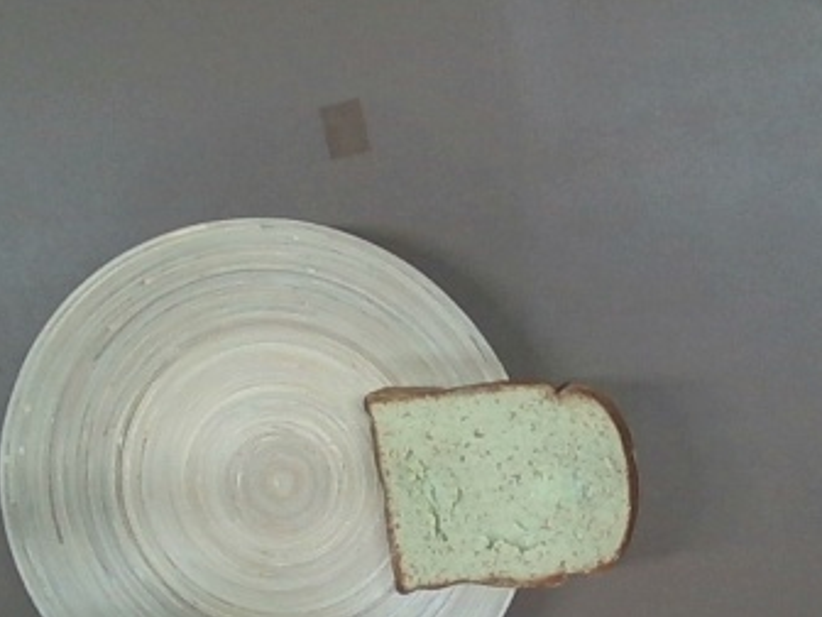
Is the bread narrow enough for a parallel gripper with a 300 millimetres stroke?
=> Yep
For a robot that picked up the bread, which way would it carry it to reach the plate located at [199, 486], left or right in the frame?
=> left
